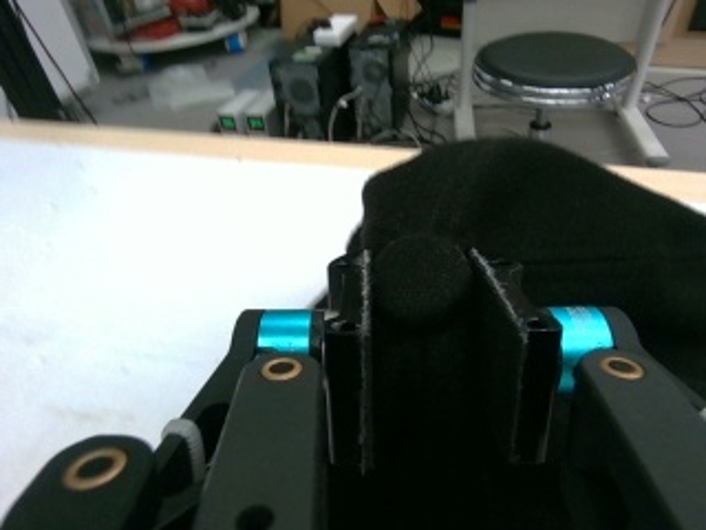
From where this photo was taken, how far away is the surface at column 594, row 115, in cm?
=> Maybe 172.2 centimetres.
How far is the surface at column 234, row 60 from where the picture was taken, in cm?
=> 260.1 centimetres from the camera.
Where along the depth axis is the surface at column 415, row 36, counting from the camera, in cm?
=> Maybe 265.9 centimetres.
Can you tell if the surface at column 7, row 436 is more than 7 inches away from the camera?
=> yes
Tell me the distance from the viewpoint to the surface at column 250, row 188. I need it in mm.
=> Its depth is about 377 millimetres.
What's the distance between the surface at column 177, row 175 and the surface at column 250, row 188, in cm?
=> It's about 7.3 centimetres.
